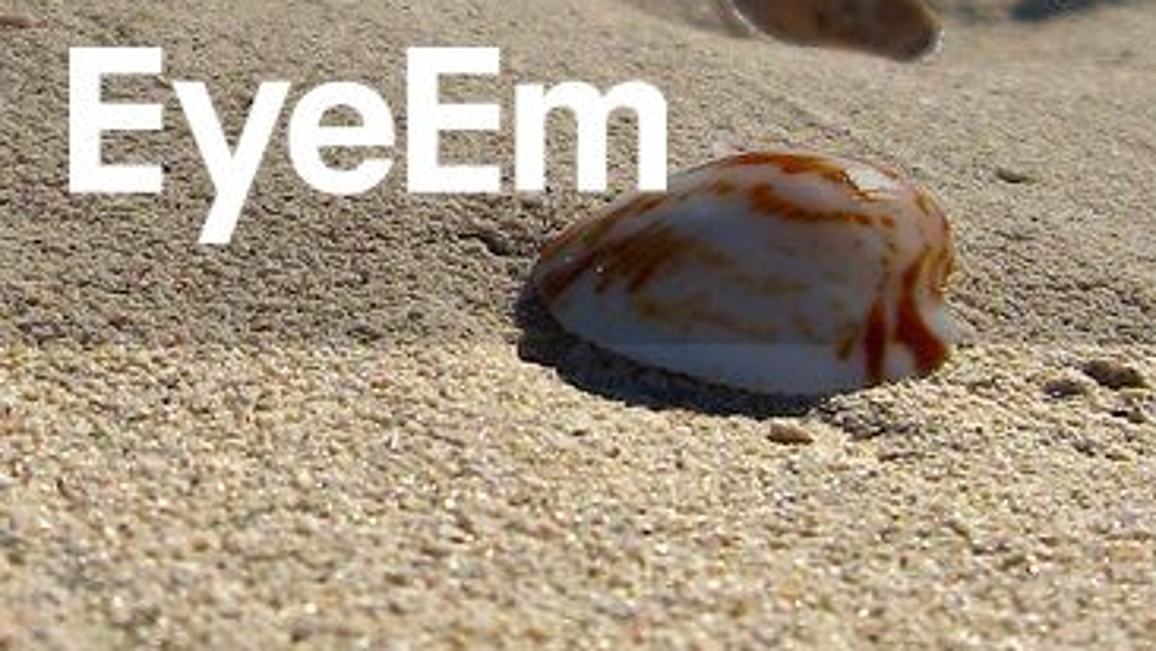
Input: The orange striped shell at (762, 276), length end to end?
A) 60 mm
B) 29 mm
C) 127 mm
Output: B
